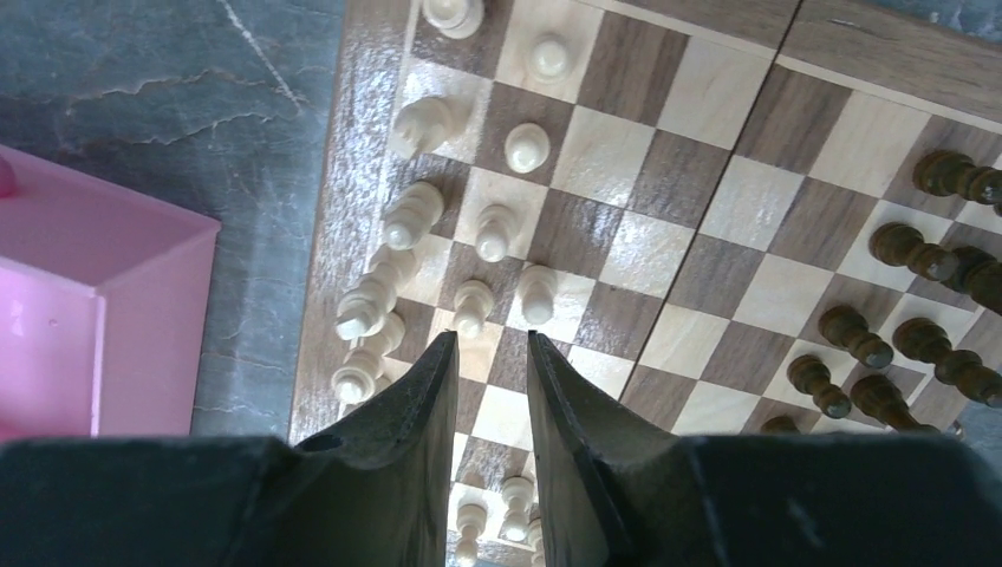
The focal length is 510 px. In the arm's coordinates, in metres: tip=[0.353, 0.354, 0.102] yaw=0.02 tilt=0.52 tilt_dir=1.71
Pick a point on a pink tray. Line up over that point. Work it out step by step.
Pink tray: at (105, 251)
Going straight down, the gripper lands at: (503, 274)
Error right in the image ≈ -0.143 m
Error up in the image ≈ 0.017 m
Image right, in the arm's axes = (cos(yaw), sin(yaw)) = (cos(0.02), sin(0.02)) = (1.000, 0.020)
Image up, in the arm's axes = (-sin(yaw), cos(yaw)) = (-0.020, 1.000)
Move = error right × image right + error up × image up = -0.143 × (1.000, 0.020) + 0.017 × (-0.020, 1.000) = (-0.143, 0.014) m
New position = tip + move = (0.353, 0.354) + (-0.143, 0.014) = (0.210, 0.368) m
Length of the move = √((-0.143)² + 0.014²) = 0.144 m
Already lined up (within 0.02 m)? 0.144 ≥ 0.02, so no
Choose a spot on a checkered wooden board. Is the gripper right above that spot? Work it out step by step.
Checkered wooden board: at (721, 180)
Going straight down, the gripper lands at: (503, 274)
Error right in the image ≈ 0.080 m
Error up in the image ≈ 0.038 m
Image right, in the arm's axes = (cos(yaw), sin(yaw)) = (cos(0.02), sin(0.02)) = (1.000, 0.020)
Image up, in the arm's axes = (-sin(yaw), cos(yaw)) = (-0.020, 1.000)
Move = error right × image right + error up × image up = 0.080 × (1.000, 0.020) + 0.038 × (-0.020, 1.000) = (0.079, 0.040) m
New position = tip + move = (0.353, 0.354) + (0.079, 0.040) = (0.432, 0.394) m
Length of the move = √(0.079² + 0.040²) = 0.089 m
Lined up (within 0.02 m)? 0.089 ≥ 0.02, so no
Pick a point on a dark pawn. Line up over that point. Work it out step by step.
Dark pawn: at (844, 327)
Going straight down, the gripper lands at: (503, 274)
Error right in the image ≈ 0.133 m
Error up in the image ≈ -0.017 m
Image right, in the arm's axes = (cos(yaw), sin(yaw)) = (cos(0.02), sin(0.02)) = (1.000, 0.020)
Image up, in the arm's axes = (-sin(yaw), cos(yaw)) = (-0.020, 1.000)
Move = error right × image right + error up × image up = 0.133 × (1.000, 0.020) + (-0.017) × (-0.020, 1.000) = (0.133, -0.014) m
New position = tip + move = (0.353, 0.354) + (0.133, -0.014) = (0.486, 0.340) m
Length of the move = √(0.133² + (-0.014)²) = 0.134 m
Already lined up (within 0.02 m)? 0.134 ≥ 0.02, so no
